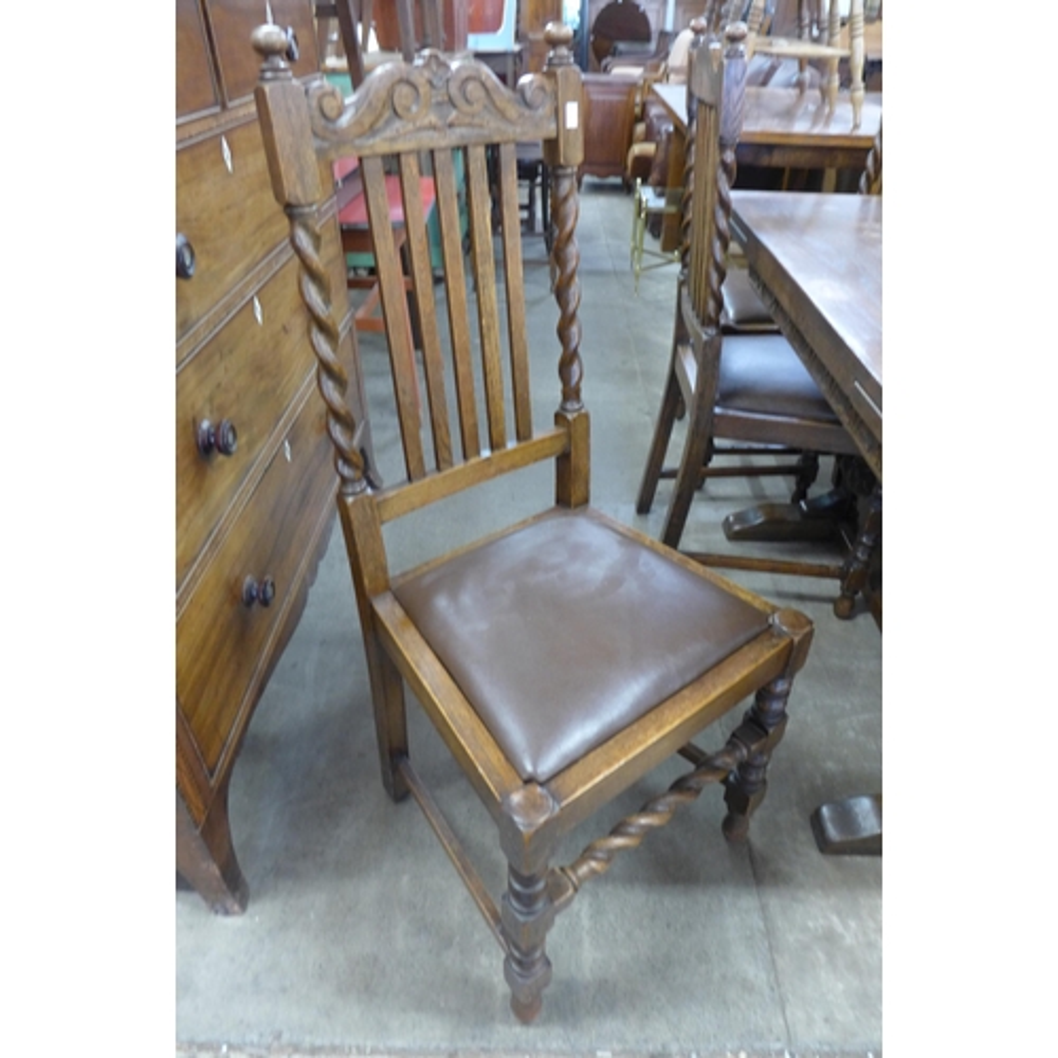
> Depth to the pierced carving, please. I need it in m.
1.07 m.
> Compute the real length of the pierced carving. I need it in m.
0.28 m.
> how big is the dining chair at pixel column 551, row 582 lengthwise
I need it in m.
1.21 m.
